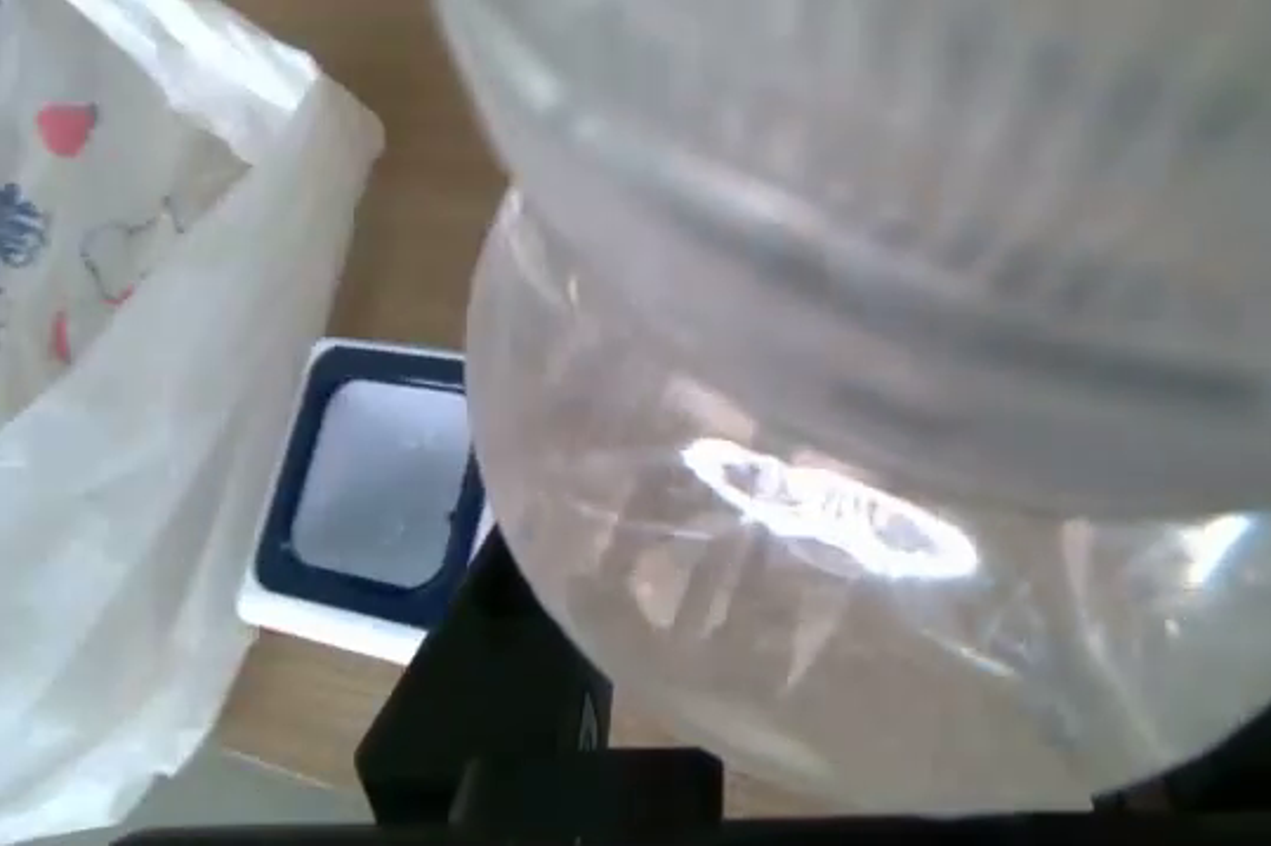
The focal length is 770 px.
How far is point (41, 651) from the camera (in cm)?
26.0
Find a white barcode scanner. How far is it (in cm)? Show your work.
Position in the image: (373, 507)
Endpoints: (339, 647), (427, 349)
Size in pixels = √((427 - 339)² + (647 - 349)²) = 311 px
Physical size ≈ 10.9 cm
Distance = focal length · physical size / size in pixels = 770 · 10.9 / 311 = 27.0 cm
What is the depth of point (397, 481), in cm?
27.5
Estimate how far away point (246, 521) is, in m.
0.30
